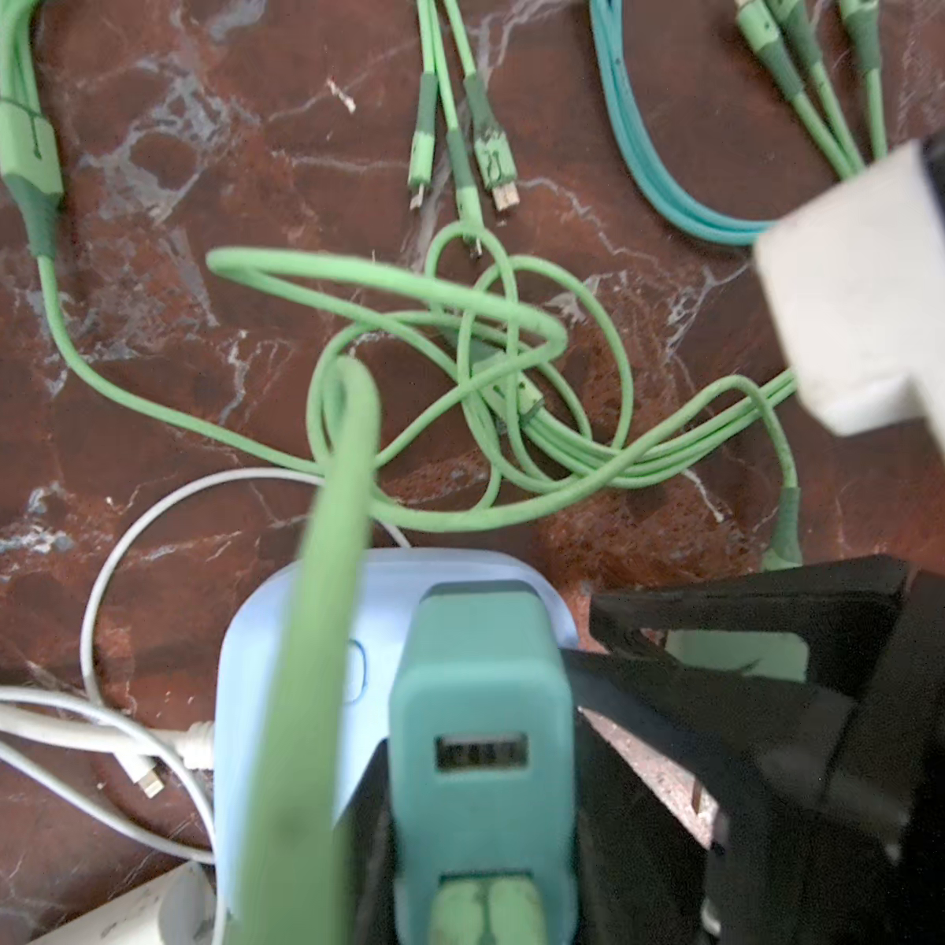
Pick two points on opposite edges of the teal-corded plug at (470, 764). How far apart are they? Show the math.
True size ≈ 2.5 cm
Edge pixels: (389, 766), (573, 762)
Size in pixels = √((573 - 389)² + (766 - 762)²) = 184 px
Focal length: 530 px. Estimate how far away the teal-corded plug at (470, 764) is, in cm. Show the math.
Depth = focal length · true size / size in pixels = 530 · 2.5 / 184 = 7.2 cm
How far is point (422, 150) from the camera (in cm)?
16.7
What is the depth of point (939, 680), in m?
0.086
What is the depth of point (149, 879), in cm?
17.0
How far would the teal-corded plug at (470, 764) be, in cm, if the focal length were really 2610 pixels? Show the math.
Depth = focal length · true size / size in pixels = 2610 · 2.5 / 184 = 35.5 cm
